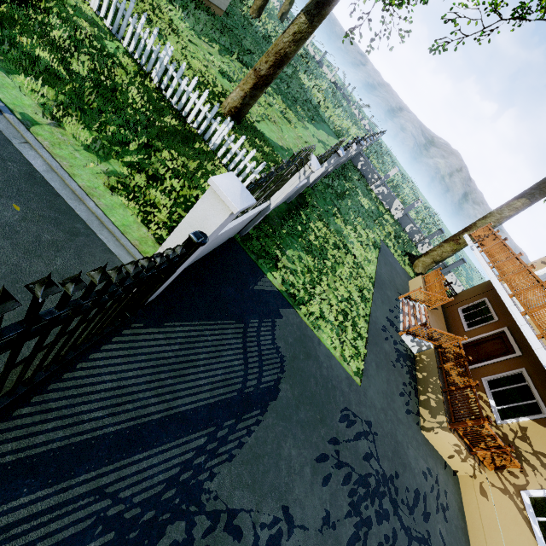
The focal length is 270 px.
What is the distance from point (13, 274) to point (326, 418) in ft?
19.1

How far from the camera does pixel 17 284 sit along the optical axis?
3.27m

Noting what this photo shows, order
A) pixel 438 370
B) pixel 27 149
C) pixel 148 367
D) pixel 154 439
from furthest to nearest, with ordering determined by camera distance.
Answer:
pixel 438 370
pixel 27 149
pixel 148 367
pixel 154 439

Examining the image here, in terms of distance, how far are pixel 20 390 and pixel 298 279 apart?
20.0 feet

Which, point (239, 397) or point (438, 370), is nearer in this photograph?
point (239, 397)

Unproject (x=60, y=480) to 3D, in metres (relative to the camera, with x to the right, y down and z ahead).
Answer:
(-2.14, 2.09, 2.75)

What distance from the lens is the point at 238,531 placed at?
11.8 feet

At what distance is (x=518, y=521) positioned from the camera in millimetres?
6922

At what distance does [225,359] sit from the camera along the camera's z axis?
15.8 feet

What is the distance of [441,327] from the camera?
520 inches

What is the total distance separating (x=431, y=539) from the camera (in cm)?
620

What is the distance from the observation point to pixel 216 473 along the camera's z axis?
378 centimetres

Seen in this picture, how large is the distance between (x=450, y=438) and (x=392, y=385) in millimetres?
2064

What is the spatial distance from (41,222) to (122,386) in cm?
254

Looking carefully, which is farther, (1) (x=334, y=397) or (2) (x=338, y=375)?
(2) (x=338, y=375)

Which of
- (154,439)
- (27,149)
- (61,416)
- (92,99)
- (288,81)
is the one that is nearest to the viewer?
(61,416)

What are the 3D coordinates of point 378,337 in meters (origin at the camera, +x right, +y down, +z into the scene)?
(3.71, 2.27, 9.61)

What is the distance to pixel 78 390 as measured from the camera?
10.5ft

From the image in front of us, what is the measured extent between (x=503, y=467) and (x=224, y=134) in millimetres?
12227

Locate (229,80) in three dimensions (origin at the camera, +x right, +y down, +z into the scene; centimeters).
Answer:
(-182, -796, 1129)

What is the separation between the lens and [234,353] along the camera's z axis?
500 centimetres

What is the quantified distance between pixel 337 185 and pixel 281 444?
14.5 m

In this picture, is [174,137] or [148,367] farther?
[174,137]
